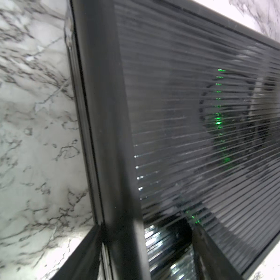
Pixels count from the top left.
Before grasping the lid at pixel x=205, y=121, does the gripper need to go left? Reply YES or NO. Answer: NO.
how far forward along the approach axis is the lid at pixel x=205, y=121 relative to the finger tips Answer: 3.7 cm.
